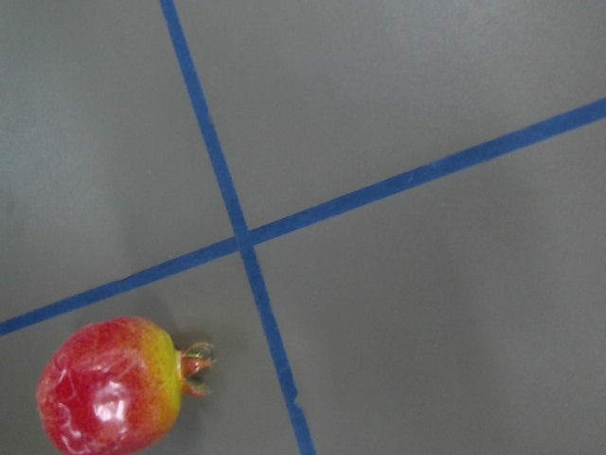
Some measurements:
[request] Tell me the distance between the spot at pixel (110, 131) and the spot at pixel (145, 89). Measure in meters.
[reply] 0.039 meters.
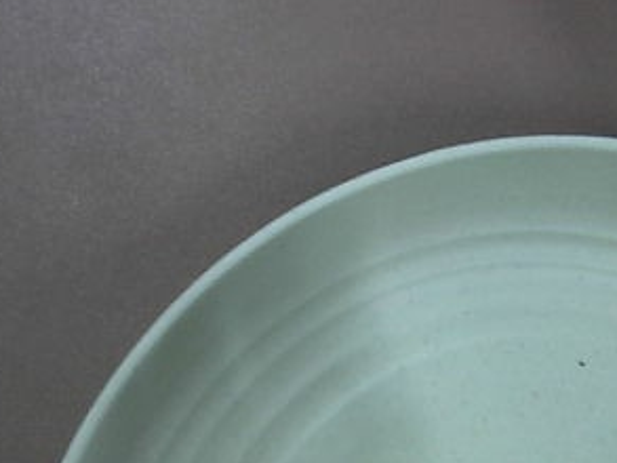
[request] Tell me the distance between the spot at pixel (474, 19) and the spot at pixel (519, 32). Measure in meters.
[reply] 0.011 meters.
